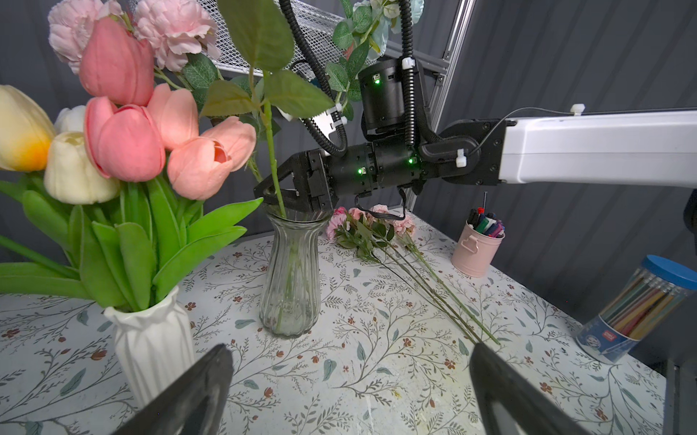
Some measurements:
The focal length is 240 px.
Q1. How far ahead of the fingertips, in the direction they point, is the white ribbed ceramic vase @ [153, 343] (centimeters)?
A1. 8.4 cm

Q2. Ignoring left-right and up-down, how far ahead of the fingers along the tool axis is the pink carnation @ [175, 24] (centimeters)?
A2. 21.9 cm

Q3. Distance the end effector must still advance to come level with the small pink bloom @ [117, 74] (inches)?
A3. 4.2 in

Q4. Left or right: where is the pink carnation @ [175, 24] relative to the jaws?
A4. Left

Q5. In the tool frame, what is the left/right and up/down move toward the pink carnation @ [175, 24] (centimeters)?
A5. Left by 16.3 cm; up by 13.6 cm

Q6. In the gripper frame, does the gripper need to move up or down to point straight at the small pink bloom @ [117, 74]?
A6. Up

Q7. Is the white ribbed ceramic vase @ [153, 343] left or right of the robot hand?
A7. Left

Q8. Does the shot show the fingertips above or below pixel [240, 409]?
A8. Above

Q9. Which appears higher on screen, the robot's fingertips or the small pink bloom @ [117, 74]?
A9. The small pink bloom @ [117, 74]

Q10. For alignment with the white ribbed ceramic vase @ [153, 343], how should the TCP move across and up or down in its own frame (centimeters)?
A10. Left by 17.3 cm; down by 10.4 cm

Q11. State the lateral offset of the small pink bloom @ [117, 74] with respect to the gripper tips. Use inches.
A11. Left by 5.6 in

